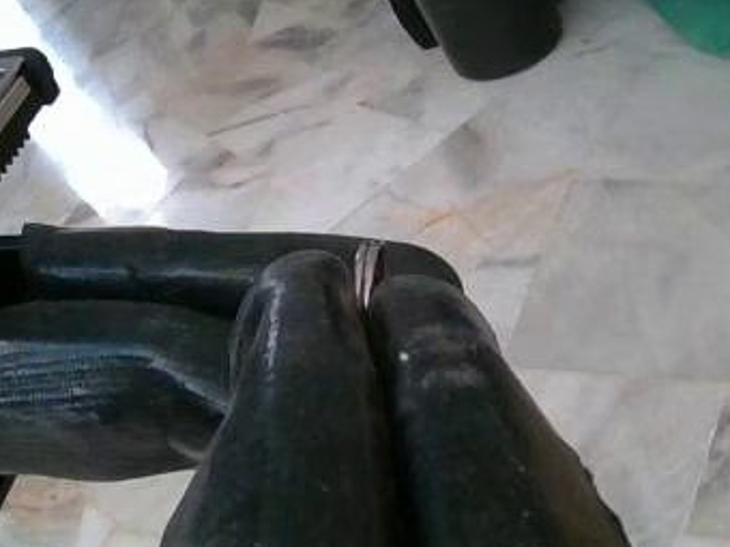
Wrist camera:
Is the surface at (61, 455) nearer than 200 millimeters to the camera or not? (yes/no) Yes
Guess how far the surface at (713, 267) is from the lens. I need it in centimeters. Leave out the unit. 110.9
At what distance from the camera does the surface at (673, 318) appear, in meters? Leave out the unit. 1.085
